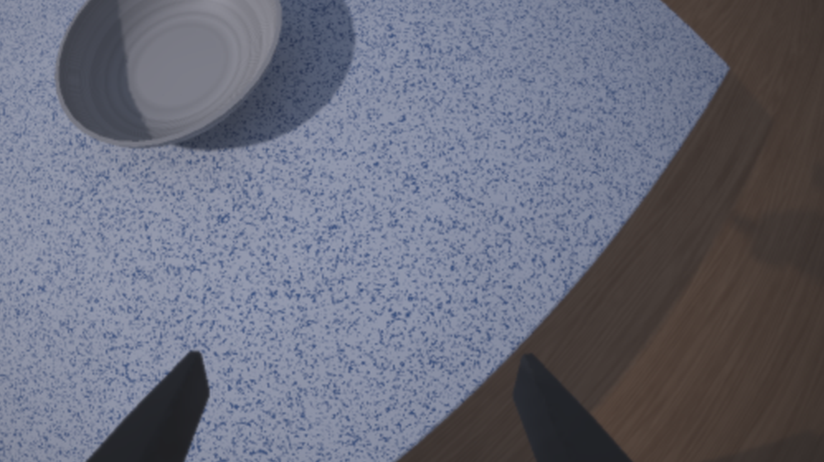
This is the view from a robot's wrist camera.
(1) What is the current distance between the fingertips and the bowl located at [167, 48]?
Solution: 28.1 centimetres
(2) Required end-effector translation to pixel [190, 114]?
Solution: 11.0 centimetres to the left, then 3.0 centimetres up, then 20.0 centimetres forward
(3) Which way, and how far, should the hand shift sideways to be centered on pixel [441, 149]?
Solution: 4.8 centimetres to the right
(4) Is pixel [441, 149] higher or lower than the gripper's aim point in the wrist camera, and by what distance?
Solution: 0.8 centimetres up
(5) How far does the TCP still need to travel forward to reach the level of pixel [441, 149]?
Solution: 19.2 centimetres
